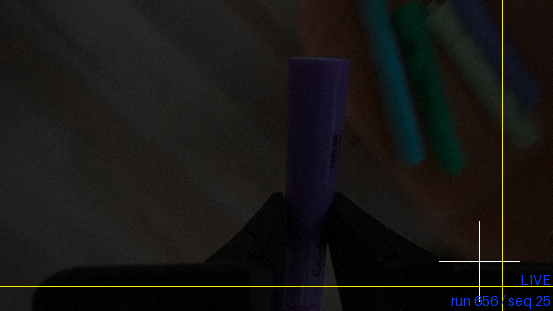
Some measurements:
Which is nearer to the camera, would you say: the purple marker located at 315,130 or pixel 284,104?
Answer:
purple marker located at 315,130
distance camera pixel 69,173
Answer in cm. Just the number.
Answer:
19.0
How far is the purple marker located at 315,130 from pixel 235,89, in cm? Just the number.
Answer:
12.7
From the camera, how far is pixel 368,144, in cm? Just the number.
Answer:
20.2
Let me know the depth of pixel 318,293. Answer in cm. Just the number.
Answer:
10.3
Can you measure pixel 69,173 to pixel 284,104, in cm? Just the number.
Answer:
15.5
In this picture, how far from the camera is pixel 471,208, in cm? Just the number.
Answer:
20.6
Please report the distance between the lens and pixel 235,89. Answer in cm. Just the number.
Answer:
19.3
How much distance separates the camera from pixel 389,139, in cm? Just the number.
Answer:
19.9
